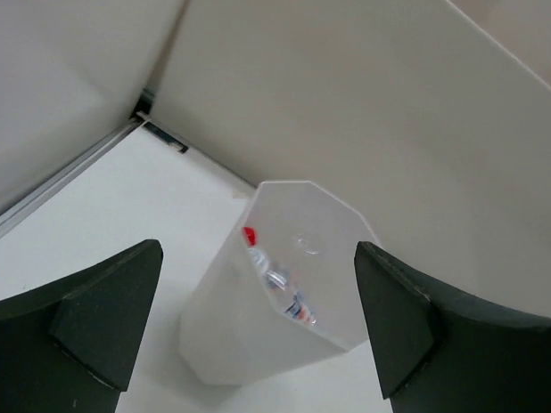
Please identify which of the bin near (224, 340) and pixel (300, 354) is nearest the camera. That would be pixel (300, 354).
Compute the depth of pixel (17, 61) in camera coordinates. About 37.5 centimeters.
Does pixel (398, 23) or pixel (192, 28) sit farther from the camera? Pixel (192, 28), by depth.
